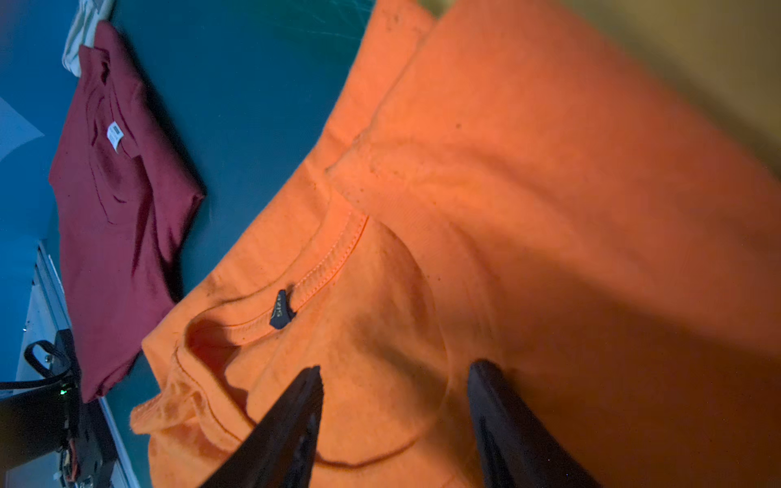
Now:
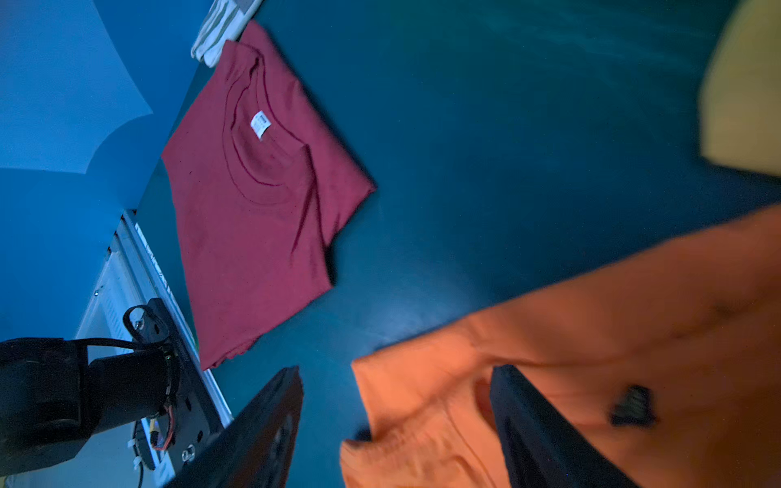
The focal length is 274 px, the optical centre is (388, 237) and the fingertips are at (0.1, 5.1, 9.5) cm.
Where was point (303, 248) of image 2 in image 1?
[141, 269]
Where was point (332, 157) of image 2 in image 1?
[158, 167]
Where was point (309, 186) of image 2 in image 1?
[142, 201]
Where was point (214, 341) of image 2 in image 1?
[90, 371]
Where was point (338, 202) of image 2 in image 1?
[165, 215]
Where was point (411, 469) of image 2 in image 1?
out of view
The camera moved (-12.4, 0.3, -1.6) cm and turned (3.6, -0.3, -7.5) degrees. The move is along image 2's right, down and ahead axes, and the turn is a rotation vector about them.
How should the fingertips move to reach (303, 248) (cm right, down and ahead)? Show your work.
Match in image 1: (141, 269)
Lens distortion: small
With the camera's turn undone = (141, 269) rotated by (-3.6, 0.3, 7.5) degrees = (139, 254)
Parallax in x = 139 - 303 = -164 px
Pixels from centre = 139 - 388 = -249 px
Depth = (focal length · move right - pixels from centre · move ahead) / parallax = (274 · (-12.4) - (-249) · (-1.6)) / (-164) = (-3397.6 - 398.4) / (-164) = -3796 / (-164) = 23.1 cm
Right of the camera = (x - centre x) · depth / focal length = (303 - 388) · 23.1 / 274 = -7.2 cm
Down from the camera = (y - centre y) · depth / focal length = (248 - 237) · 23.1 / 274 = 0.9 cm
From the fingertips = (right, down, depth) - fingertips = (-7.2, 0.9, 23.1) - (0.1, 5.1, 9.5) = (-7.3, -4.2, 13.6) cm
If I closed now, would that point be between the fingertips? no
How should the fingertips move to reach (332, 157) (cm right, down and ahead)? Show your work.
Match in image 1: (158, 167)
Lens distortion: small
With the camera's turn undone = (158, 167) rotated by (-3.6, 0.3, 7.5) degrees = (174, 157)
Parallax in x = 174 - 332 = -158 px
Pixels from centre = 174 - 388 = -214 px
Depth = (focal length · move right - pixels from centre · move ahead) / parallax = (274 · (-12.4) - (-214) · (-1.6)) / (-158) = (-3397.6 - 342.4) / (-158) = -3740 / (-158) = 23.7 cm
Right of the camera ≈ -4.8 cm
Down from the camera ≈ -6.4 cm
From the fingertips = (right, down, depth) - fingertips = (-4.8, -6.4, 23.7) - (0.1, 5.1, 9.5) = (-4.9, -11.5, 14.2) cm
If I closed now, would that point be between the fingertips? no
